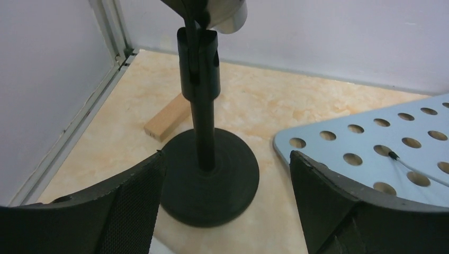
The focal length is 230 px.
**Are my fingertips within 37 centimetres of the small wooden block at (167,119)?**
Yep

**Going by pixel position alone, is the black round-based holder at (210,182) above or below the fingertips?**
In the 2D image, the black round-based holder at (210,182) is below the fingertips.

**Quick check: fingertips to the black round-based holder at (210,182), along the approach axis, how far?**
About 2.4 centimetres.

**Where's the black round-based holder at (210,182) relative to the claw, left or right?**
My answer: left.

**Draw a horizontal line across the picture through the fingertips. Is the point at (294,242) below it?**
Yep.

